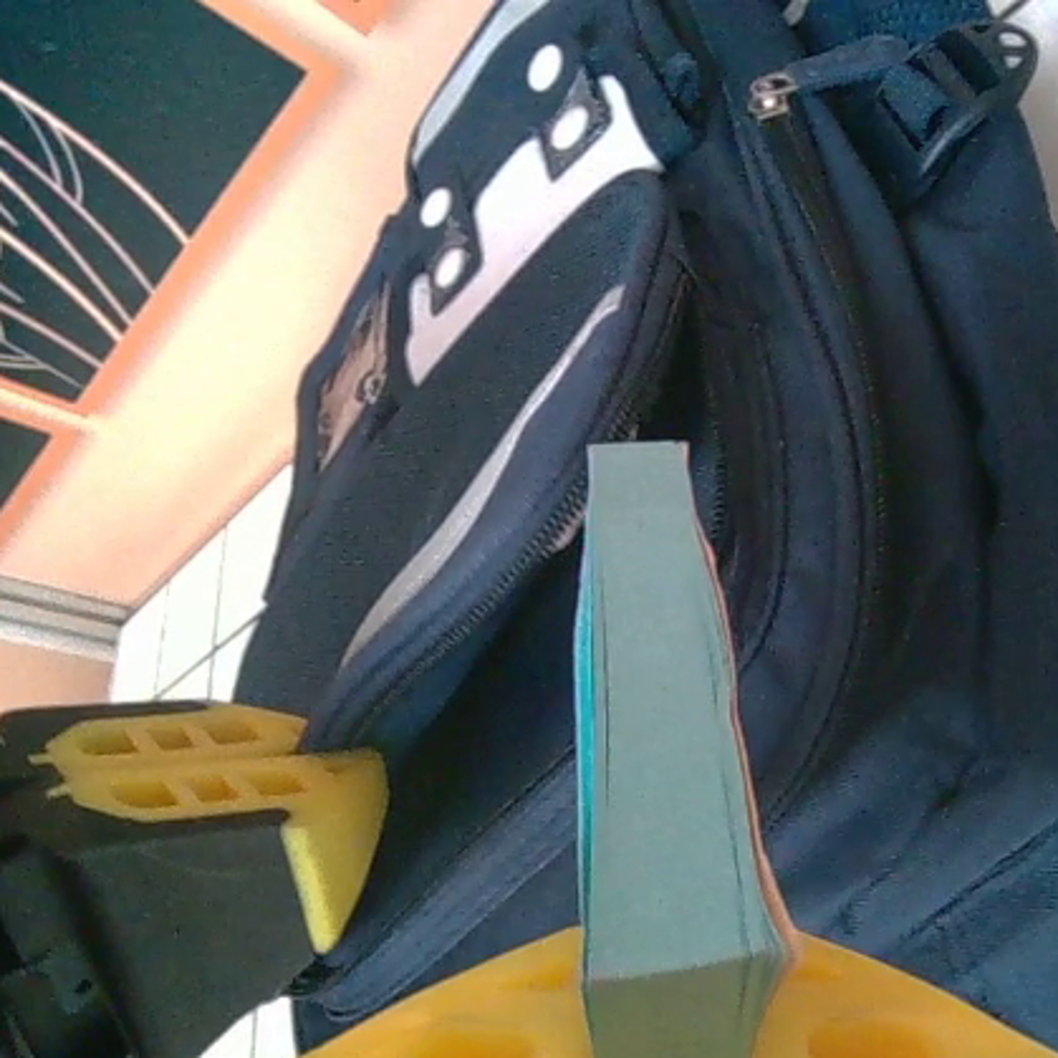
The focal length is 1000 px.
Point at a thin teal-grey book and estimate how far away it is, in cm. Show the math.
Position in the image: (660, 733)
Endpoints: (580, 799), (749, 789)
Span in pixels = √((749 - 580)² + (799 - 789)²) = 169 px
Real span ≈ 1.3 cm
Distance = focal length × real span / span in pixels = 1000 × 1.3 / 169 = 7.7 cm
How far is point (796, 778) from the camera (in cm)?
19.7
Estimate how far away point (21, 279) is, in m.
0.542
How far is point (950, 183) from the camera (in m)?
0.253
